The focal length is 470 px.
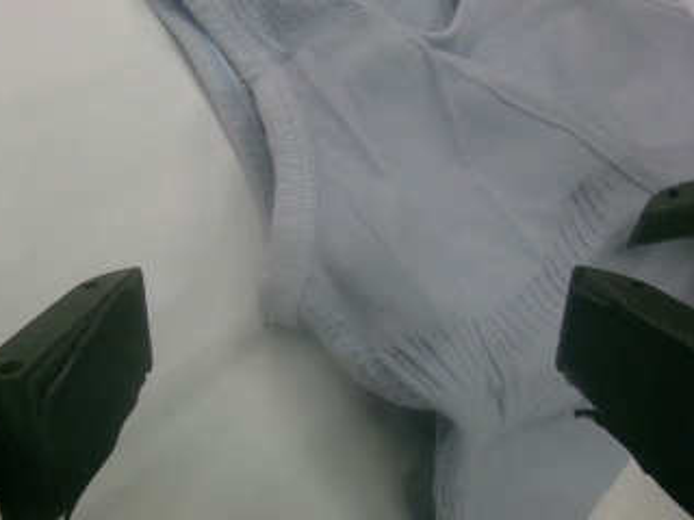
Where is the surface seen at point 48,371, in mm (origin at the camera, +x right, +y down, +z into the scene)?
(-40, 15, 59)

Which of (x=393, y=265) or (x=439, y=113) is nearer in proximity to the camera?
(x=393, y=265)

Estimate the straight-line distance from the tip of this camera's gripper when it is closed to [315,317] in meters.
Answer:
0.022

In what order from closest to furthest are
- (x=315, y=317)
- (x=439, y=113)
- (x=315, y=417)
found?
(x=315, y=317) < (x=315, y=417) < (x=439, y=113)

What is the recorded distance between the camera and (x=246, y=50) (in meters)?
0.198

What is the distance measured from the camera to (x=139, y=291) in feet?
0.283

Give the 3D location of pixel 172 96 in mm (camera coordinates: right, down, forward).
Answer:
(-70, -66, 182)

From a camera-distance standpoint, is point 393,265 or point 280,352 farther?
point 280,352

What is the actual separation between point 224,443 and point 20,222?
0.096m

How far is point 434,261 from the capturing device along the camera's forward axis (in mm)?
150

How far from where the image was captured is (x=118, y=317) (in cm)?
7.7

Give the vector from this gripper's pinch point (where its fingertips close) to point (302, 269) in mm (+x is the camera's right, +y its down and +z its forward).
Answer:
(-12, -5, 19)

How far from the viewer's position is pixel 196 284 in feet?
0.511

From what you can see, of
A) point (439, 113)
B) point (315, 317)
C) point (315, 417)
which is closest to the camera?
point (315, 317)

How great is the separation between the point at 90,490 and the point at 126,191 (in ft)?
0.313

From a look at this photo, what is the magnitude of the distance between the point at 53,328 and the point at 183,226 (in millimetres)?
100

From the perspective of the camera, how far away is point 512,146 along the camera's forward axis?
0.190 metres

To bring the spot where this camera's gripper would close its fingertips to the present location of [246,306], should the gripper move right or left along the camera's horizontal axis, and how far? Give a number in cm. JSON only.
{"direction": "left", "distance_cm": 3.4}

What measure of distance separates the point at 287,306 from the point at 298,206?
2.9cm

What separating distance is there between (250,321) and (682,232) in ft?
0.481

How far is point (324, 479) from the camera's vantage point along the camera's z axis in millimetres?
146

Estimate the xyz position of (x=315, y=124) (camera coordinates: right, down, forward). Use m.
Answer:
(-0.010, -0.043, 0.149)

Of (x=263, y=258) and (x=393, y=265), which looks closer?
(x=393, y=265)

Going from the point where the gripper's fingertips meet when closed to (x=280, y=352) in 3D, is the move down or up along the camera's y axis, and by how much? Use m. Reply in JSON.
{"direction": "down", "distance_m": 0.023}

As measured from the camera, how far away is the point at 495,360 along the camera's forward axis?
0.145m

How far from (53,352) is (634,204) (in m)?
0.215

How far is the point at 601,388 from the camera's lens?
84 millimetres
